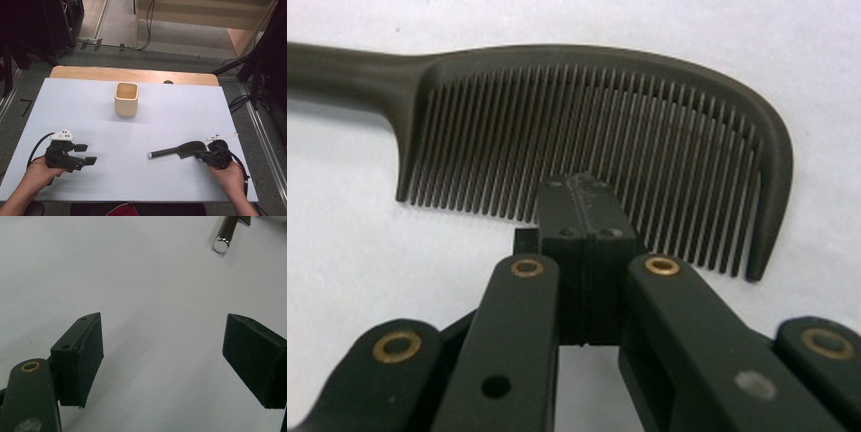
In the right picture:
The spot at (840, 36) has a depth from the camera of eleven centimetres.
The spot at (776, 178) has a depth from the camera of ten centimetres.
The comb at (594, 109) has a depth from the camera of eleven centimetres.
